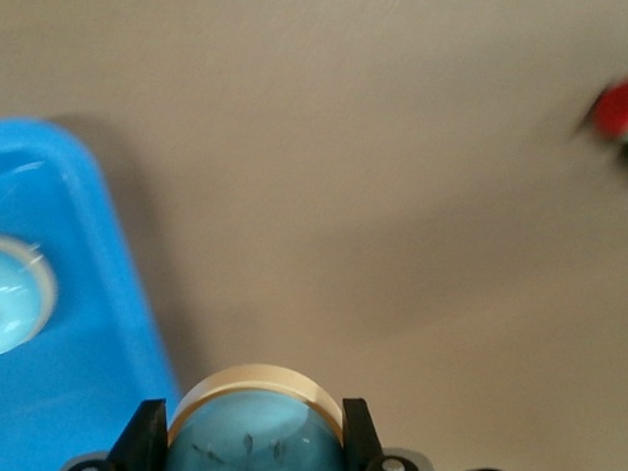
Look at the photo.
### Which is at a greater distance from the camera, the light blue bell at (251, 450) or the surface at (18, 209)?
The surface at (18, 209).

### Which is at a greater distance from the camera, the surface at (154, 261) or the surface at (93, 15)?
The surface at (154, 261).

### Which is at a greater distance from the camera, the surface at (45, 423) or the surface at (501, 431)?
The surface at (501, 431).

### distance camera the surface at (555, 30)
Around 303 mm.

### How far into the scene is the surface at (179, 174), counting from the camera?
Around 270 mm.

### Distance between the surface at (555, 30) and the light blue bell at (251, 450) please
Around 299 mm.

